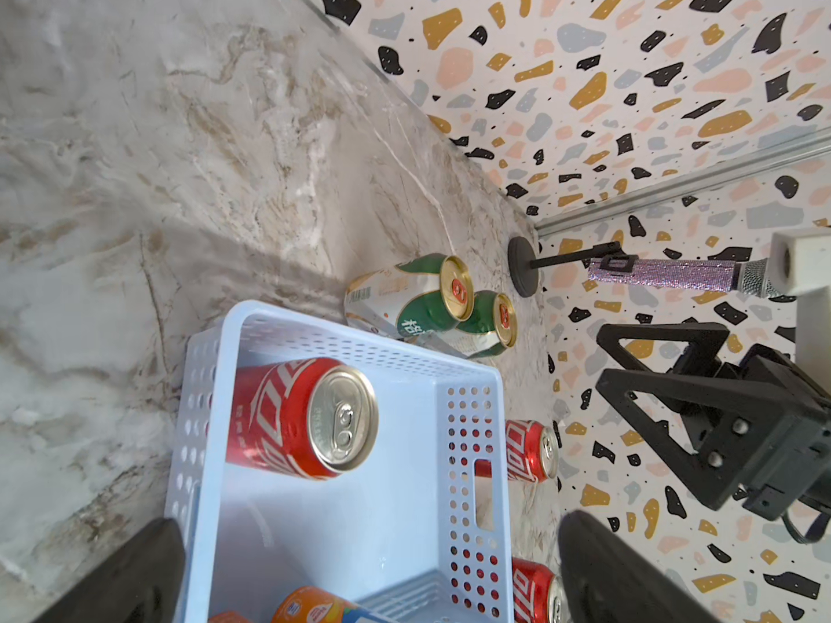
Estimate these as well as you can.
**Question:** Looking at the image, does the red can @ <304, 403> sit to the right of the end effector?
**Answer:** nope

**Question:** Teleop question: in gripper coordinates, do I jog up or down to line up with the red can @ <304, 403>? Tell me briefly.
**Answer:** Go down.

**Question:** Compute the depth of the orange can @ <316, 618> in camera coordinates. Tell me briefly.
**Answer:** Looks like 262mm.

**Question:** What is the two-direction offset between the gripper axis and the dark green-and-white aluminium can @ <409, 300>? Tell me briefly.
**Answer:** The gripper should go 33mm to the right and 50mm down.

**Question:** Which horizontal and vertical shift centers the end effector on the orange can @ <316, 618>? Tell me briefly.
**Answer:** It needs 35mm to the left and 201mm down.

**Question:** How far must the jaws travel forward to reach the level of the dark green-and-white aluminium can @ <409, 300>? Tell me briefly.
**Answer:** It's 234mm.

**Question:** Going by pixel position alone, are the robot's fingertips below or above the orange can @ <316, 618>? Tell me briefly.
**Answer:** In the photo, the robot's fingertips are above the orange can @ <316, 618>.

